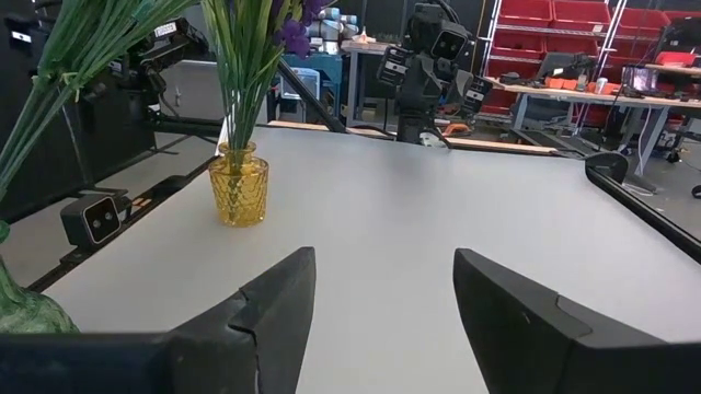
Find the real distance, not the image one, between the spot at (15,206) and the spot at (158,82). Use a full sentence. The distance separating the spot at (15,206) and the spot at (158,82) is roughly 194.7 cm.
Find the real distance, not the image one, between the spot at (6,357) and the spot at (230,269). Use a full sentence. The distance separating the spot at (6,357) and the spot at (230,269) is roughly 36.2 cm.
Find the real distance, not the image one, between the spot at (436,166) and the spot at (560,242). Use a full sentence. The distance separating the spot at (436,166) and the spot at (560,242) is roughly 28.4 cm.
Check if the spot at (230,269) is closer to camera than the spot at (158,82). Yes
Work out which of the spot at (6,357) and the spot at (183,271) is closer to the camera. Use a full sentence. Depth-wise, of the spot at (6,357) and the spot at (183,271), the nearer is the spot at (6,357).
